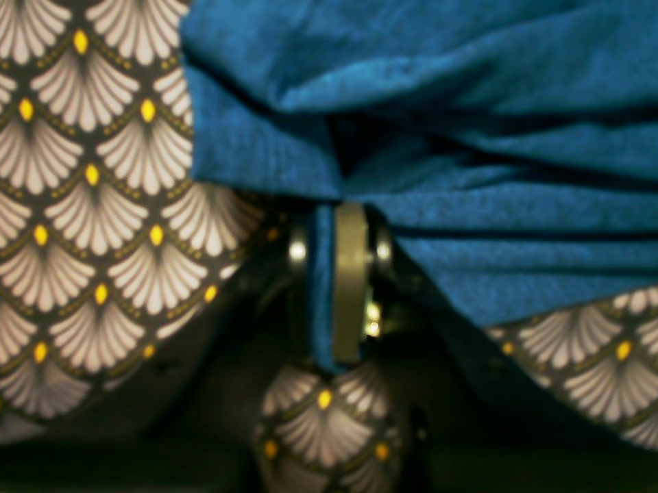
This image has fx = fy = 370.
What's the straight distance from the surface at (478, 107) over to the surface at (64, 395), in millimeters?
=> roughly 165 mm
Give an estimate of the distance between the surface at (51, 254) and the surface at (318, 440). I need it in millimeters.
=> roughly 110 mm
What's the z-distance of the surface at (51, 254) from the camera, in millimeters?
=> roughly 125 mm
